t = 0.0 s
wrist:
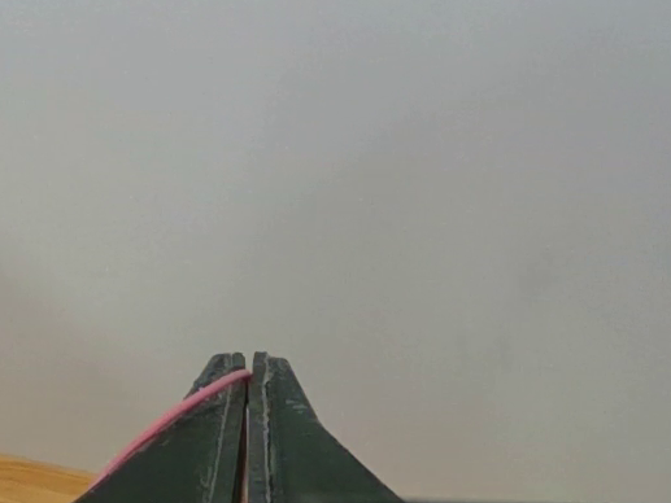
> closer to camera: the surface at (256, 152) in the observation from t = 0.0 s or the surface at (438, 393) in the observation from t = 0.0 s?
surface at (256, 152) in the observation from t = 0.0 s
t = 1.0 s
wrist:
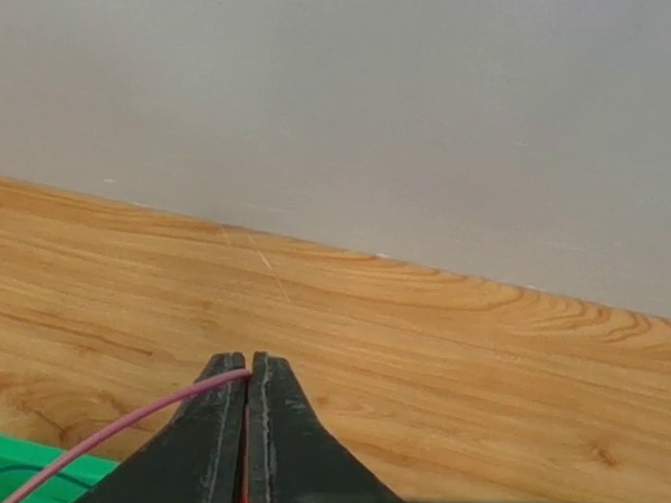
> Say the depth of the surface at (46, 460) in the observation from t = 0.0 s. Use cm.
66.5
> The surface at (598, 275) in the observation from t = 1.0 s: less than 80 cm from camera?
Yes.
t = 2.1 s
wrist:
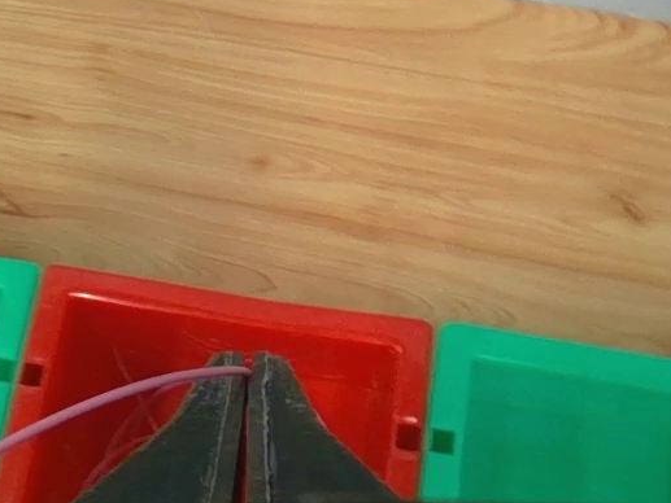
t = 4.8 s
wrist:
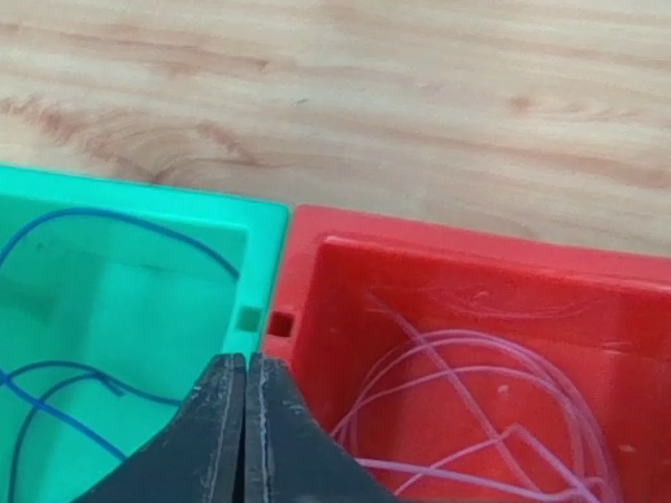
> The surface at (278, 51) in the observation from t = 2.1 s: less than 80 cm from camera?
Yes.
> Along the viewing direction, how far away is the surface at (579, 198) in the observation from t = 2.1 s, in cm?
35.1
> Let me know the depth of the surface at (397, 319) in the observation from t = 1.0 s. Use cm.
49.0
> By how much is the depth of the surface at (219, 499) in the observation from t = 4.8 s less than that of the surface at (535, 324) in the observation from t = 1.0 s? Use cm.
40.5
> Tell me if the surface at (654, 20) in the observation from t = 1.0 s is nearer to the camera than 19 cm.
No.
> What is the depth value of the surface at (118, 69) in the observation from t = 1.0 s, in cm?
41.6
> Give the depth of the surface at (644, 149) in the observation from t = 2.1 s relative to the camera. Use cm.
35.9
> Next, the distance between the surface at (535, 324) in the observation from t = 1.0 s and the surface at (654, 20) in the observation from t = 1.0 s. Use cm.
21.0
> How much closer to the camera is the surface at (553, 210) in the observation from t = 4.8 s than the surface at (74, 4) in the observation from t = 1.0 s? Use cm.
7.6
